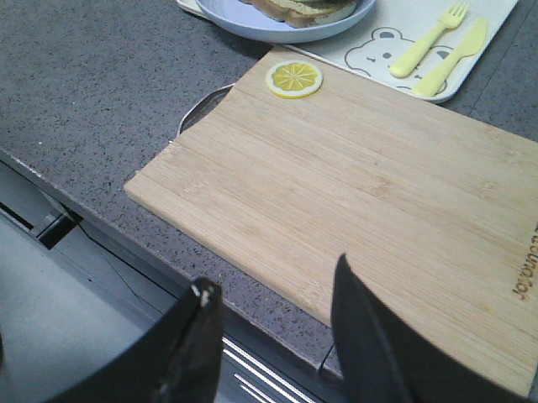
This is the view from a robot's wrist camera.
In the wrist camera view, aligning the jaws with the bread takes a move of 3.1 cm right and 9.2 cm up.
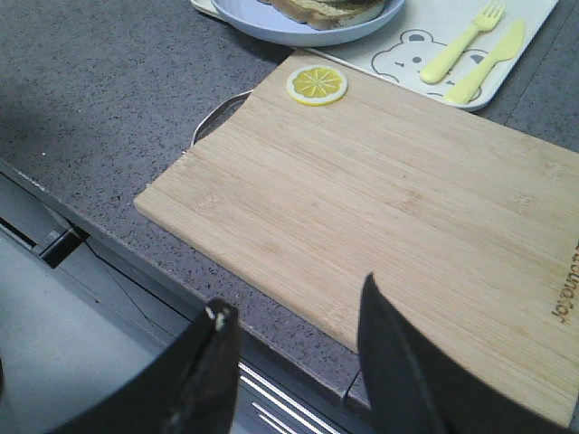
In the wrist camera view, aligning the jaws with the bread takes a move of 2.1 cm right and 9.4 cm up.
